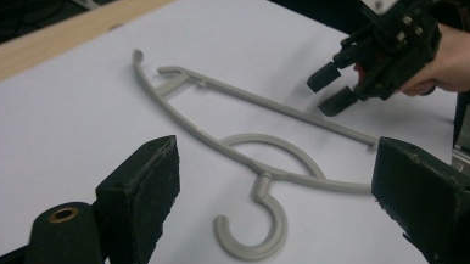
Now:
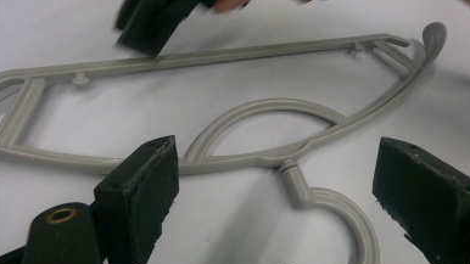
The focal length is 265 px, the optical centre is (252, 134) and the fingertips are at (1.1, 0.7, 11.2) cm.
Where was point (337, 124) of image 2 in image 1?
[315, 176]
